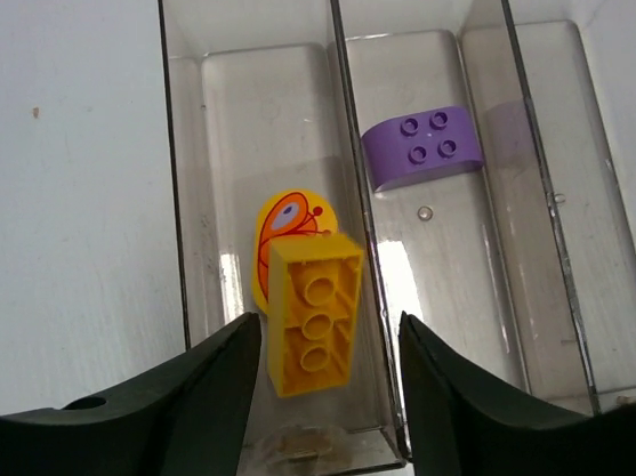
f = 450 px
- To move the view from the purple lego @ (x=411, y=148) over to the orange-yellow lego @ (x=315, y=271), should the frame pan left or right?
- left
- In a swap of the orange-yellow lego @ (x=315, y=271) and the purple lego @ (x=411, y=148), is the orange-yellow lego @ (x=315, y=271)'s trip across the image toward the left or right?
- right
